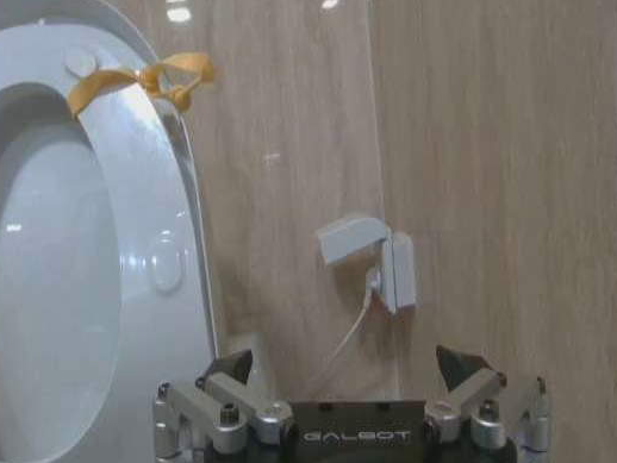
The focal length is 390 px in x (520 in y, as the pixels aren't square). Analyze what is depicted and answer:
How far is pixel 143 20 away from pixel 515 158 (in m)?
0.67

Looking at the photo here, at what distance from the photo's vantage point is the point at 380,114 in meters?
0.74

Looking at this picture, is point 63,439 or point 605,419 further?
point 63,439

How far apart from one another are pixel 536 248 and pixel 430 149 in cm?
22.6

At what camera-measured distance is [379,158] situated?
767 mm

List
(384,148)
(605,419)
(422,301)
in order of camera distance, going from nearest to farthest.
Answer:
(605,419) → (422,301) → (384,148)

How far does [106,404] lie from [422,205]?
44.2cm

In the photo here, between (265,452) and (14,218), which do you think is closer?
(265,452)

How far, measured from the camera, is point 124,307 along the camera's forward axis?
391 millimetres

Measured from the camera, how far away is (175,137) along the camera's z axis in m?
0.43

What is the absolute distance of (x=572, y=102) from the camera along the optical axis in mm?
271

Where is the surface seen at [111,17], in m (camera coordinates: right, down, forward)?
(-0.228, -0.187, 0.469)

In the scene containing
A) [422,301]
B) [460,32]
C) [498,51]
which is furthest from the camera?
[422,301]

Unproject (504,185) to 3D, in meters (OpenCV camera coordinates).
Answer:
(0.189, -0.033, 0.362)

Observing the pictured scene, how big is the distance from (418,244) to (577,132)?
33.7 cm

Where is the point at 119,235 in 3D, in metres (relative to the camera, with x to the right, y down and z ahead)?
(-0.190, 0.003, 0.405)

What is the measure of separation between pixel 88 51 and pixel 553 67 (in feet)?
1.52

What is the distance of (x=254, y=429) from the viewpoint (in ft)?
0.44

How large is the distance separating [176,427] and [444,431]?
10.3cm

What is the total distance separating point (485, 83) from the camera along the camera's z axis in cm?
38.4

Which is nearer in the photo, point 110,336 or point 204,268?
point 204,268

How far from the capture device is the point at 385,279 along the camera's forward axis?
63.0 cm

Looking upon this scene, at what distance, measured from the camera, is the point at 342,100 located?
76.0cm
